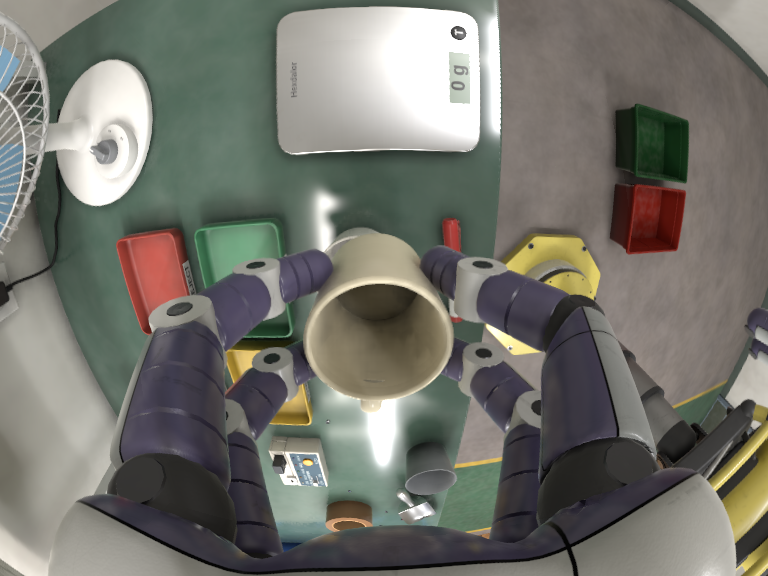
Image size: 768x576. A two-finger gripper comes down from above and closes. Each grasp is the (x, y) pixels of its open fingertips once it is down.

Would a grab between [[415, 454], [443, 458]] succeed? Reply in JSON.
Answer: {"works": false, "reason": "finger_hits_object"}

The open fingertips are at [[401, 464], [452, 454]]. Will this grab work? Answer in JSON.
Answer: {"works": true}

